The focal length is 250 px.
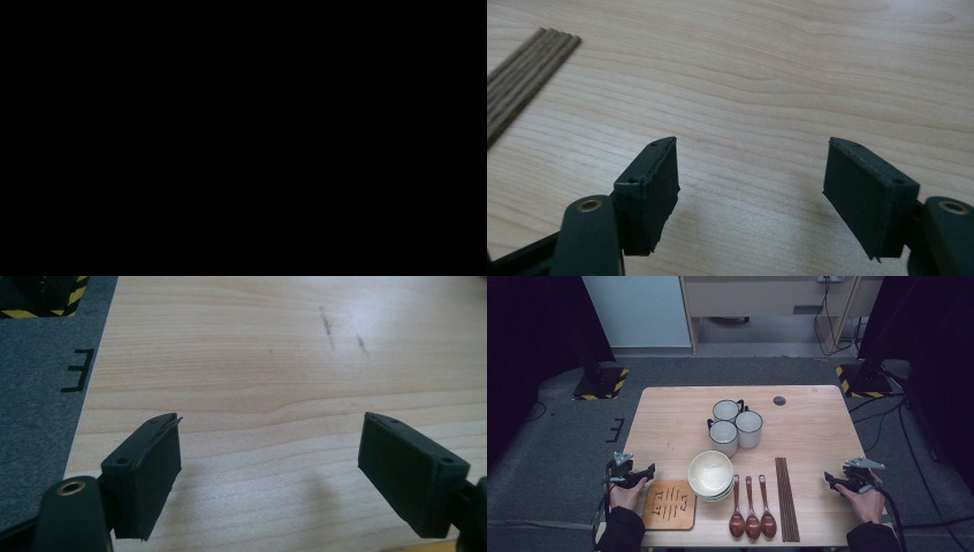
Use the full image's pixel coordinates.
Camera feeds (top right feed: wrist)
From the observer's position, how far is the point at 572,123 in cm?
13.9

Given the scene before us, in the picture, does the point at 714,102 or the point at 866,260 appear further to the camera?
the point at 714,102

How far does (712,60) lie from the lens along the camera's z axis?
159 millimetres

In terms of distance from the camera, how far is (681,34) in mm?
172

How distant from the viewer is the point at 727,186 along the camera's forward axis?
0.386 ft

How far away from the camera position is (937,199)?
0.06m

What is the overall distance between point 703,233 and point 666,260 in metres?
0.02

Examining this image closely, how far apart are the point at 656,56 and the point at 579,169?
0.08m

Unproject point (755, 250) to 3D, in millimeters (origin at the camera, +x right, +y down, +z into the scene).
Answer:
(11, 47, 104)

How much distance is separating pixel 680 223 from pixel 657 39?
0.407 ft

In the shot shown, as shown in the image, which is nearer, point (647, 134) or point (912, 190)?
point (912, 190)

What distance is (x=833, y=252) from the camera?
10.3cm

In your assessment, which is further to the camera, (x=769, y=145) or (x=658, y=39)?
(x=658, y=39)

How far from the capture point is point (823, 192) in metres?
0.11

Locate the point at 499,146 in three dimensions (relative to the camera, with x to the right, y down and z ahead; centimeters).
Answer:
(-12.4, 0.5, 13.3)

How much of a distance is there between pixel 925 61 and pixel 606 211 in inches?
7.41

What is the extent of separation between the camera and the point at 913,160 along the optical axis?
121mm
